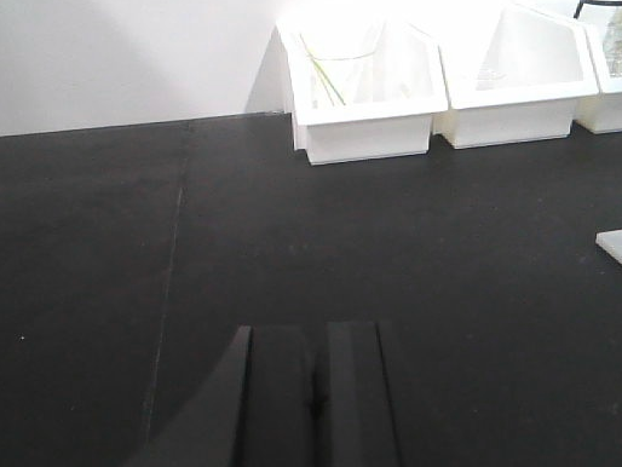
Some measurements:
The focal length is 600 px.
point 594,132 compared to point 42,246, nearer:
Point 42,246.
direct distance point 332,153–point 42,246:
30 cm.
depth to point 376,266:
46 cm.
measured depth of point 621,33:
68 cm.
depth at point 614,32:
69 cm.
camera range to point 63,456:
32 cm.
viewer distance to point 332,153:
63 cm.
